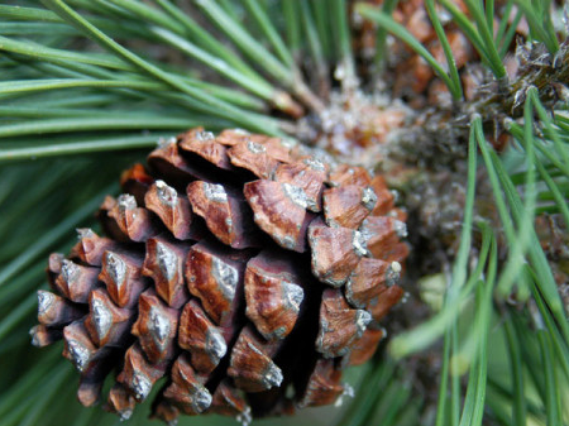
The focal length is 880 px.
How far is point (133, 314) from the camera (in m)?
0.14
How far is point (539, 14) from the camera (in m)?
0.13
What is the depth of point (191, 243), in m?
0.14
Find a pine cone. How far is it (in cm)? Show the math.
Location: (226, 281)
Endpoints: (32, 339), (403, 228)
Span in the image = sqrt((403 - 32)^2 + (339 - 228)^2) = 387 px
Real span: about 6.2 cm
Depth = focal length * real span / span in the image = 880 * 6.2 / 387 = 14.1 cm
